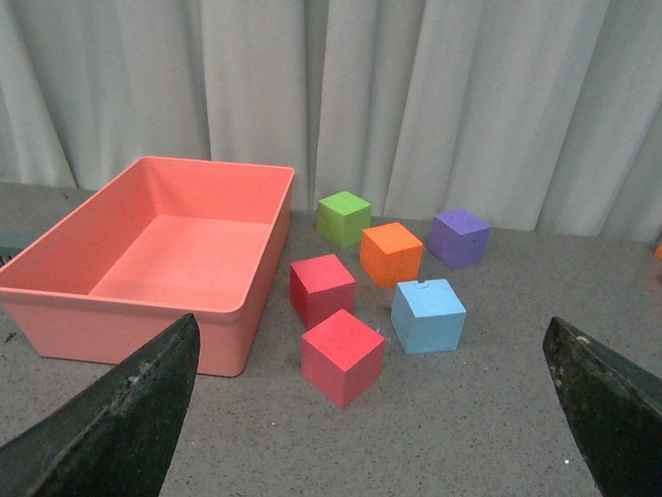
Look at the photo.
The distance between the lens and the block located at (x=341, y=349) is 39.1 centimeters.
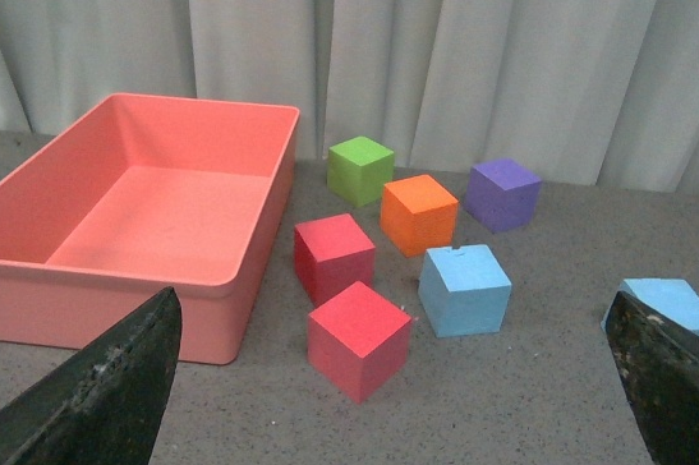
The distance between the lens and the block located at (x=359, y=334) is 39.0 centimeters.
